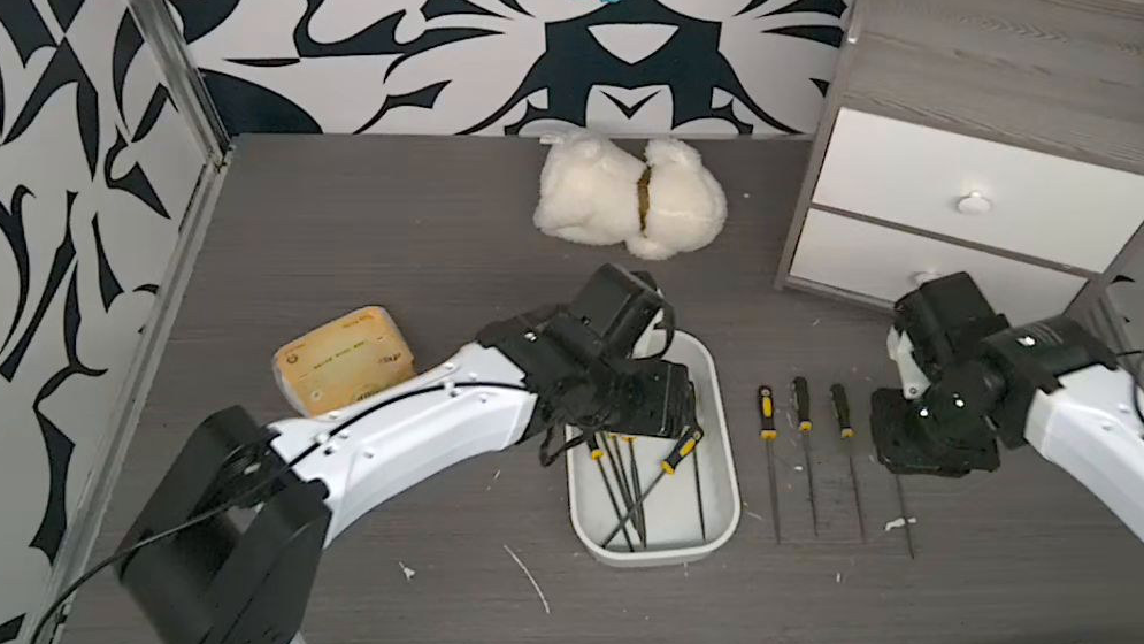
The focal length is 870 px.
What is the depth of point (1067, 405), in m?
0.548
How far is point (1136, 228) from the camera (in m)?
0.821
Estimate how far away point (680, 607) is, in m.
0.837
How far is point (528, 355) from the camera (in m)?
0.619
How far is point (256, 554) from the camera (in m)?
0.483
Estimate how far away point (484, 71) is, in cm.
117.9
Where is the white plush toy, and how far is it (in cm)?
(662, 202), 105.0 cm
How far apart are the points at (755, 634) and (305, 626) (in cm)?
49.3
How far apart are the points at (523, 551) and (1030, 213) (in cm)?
58.5
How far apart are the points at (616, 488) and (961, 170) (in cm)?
46.4
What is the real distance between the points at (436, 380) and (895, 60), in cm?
57.2
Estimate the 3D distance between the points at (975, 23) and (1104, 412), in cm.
49.4
